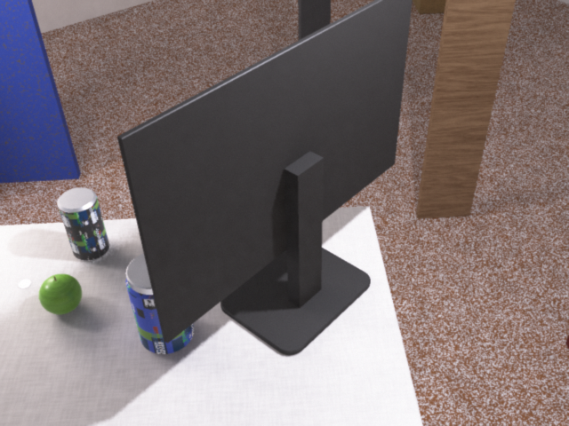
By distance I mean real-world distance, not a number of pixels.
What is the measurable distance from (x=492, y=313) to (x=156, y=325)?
1379mm

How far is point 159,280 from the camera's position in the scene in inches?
31.22

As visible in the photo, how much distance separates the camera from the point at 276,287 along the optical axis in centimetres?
109.1

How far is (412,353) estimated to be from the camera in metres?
1.925

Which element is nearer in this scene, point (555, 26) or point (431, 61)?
point (431, 61)

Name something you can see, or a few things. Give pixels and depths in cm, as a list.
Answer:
- can [84,224]: 110.6 cm

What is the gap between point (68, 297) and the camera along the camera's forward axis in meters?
1.037

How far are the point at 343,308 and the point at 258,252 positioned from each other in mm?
203

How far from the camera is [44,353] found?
1009 millimetres

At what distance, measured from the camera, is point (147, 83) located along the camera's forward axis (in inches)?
126.29

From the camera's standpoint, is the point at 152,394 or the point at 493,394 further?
the point at 493,394

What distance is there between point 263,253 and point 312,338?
0.546 ft

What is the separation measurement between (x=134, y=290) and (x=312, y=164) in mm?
308

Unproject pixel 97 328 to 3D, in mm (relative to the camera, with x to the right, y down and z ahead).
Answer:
(-301, 187, 1045)

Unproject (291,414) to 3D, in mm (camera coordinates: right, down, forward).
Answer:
(9, 285, 918)

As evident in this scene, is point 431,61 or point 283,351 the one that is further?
point 431,61

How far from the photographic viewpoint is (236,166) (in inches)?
31.99

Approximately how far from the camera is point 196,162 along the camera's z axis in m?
0.751
